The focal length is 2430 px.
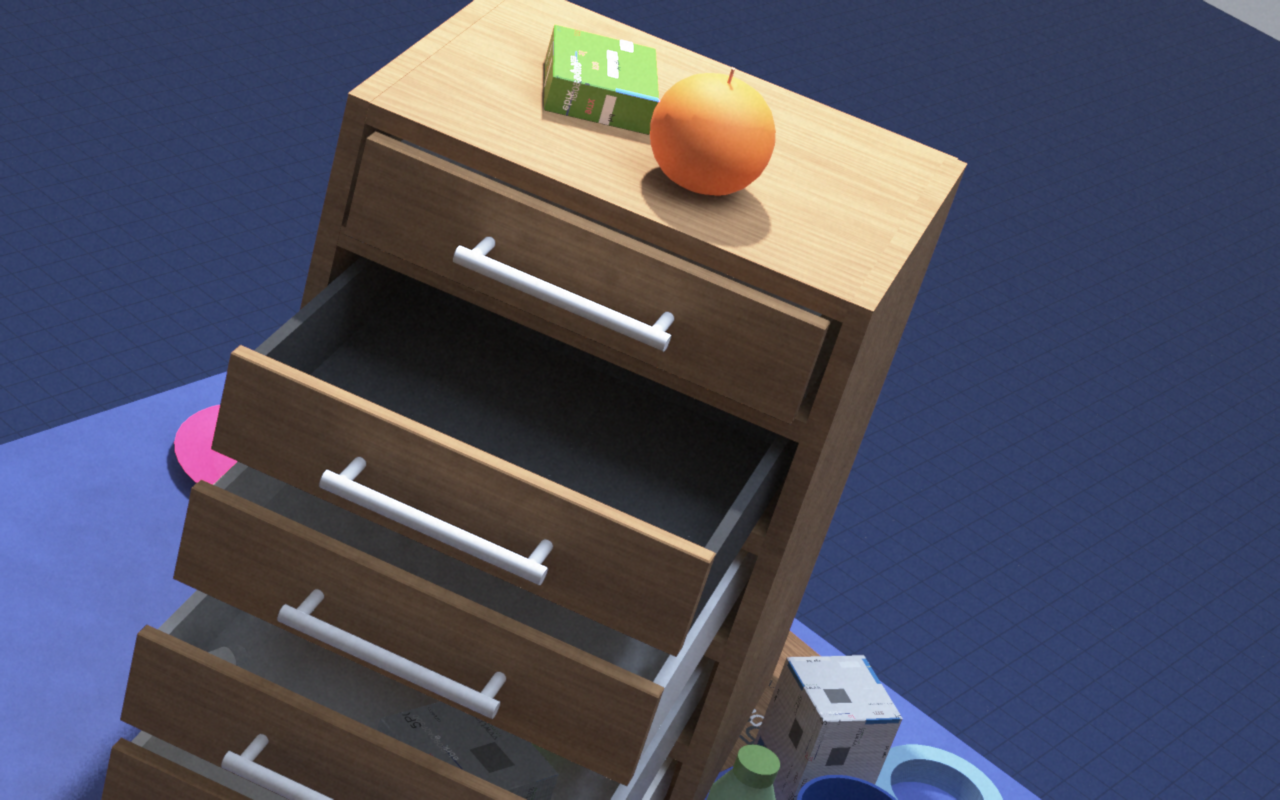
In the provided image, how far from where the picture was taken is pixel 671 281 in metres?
1.516

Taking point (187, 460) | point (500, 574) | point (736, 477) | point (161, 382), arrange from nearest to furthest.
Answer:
point (500, 574) < point (736, 477) < point (187, 460) < point (161, 382)

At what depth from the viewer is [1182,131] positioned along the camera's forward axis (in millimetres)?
5555

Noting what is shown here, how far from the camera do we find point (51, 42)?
4.443 meters

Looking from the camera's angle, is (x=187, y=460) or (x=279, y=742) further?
(x=187, y=460)

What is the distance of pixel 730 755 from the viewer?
1.858m

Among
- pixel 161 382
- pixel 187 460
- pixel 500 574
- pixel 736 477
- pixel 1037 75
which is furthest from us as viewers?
pixel 1037 75

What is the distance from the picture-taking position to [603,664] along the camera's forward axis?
145.9 centimetres

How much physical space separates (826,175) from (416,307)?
30.4cm

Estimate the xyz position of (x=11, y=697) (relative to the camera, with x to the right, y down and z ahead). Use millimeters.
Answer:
(-440, 208, 1702)

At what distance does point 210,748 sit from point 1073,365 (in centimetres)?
311.8

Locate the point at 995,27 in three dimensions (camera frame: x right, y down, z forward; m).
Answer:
(0.848, -0.888, 5.793)

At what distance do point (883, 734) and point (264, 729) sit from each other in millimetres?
475

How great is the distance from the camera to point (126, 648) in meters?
1.777

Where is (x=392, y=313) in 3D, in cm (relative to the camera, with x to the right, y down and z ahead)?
(-17.2, -6.0, 169.3)

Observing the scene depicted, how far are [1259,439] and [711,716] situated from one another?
2.945 metres

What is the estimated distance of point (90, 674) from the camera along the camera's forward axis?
174.4 cm

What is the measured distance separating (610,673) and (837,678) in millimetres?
354

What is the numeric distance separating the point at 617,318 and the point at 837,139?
0.276 meters

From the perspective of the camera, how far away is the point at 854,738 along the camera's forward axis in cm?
174.2

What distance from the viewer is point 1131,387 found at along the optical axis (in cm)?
443.9

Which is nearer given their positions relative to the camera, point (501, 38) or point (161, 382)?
point (501, 38)
